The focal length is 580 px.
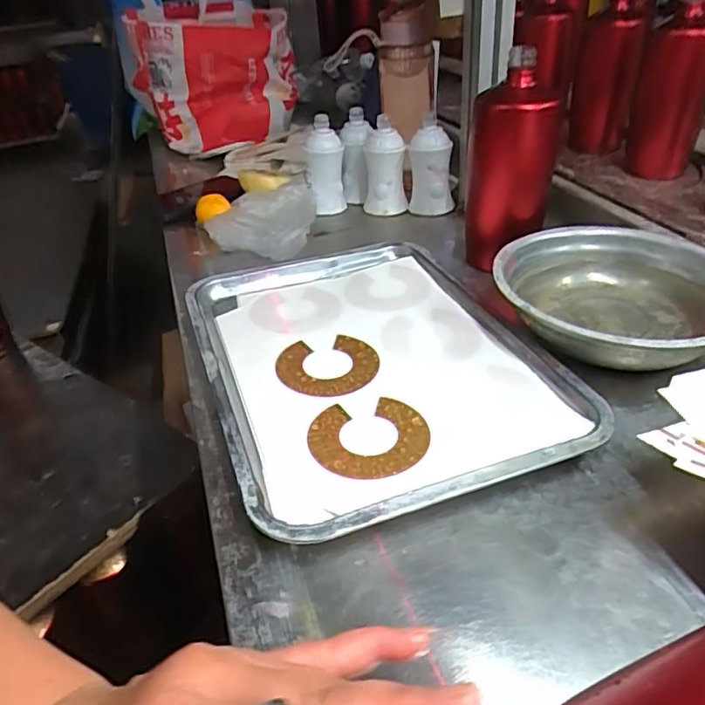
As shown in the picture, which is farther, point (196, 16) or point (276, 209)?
point (196, 16)

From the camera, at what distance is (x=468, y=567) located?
32.6cm

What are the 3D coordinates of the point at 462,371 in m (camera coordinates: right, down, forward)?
(0.090, 0.015, 0.471)

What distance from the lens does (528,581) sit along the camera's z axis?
0.318 meters

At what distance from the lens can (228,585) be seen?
0.318 metres

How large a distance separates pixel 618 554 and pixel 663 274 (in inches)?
11.85

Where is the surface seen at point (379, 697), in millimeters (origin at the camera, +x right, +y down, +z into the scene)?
(8, 105, 175)

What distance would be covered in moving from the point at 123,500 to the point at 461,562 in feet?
1.218

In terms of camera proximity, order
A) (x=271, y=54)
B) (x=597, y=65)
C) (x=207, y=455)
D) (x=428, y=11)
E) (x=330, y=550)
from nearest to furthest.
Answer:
(x=330, y=550) → (x=207, y=455) → (x=428, y=11) → (x=597, y=65) → (x=271, y=54)

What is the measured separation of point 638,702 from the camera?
163mm

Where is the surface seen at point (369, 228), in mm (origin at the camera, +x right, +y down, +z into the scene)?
(23, -167, 773)

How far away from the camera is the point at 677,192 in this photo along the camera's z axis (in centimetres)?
72.2

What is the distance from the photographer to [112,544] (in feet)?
1.737

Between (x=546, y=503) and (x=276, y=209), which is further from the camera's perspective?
(x=276, y=209)

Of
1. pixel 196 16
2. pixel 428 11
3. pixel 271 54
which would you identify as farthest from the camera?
pixel 196 16

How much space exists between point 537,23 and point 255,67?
18.04 inches

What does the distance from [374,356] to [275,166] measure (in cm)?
53.5

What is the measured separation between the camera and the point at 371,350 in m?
0.493

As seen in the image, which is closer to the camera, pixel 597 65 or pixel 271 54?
pixel 597 65

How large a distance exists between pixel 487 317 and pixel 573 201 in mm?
256

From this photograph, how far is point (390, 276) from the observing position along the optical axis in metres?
0.599

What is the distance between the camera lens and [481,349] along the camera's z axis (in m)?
0.485

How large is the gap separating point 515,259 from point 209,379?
30.1 cm
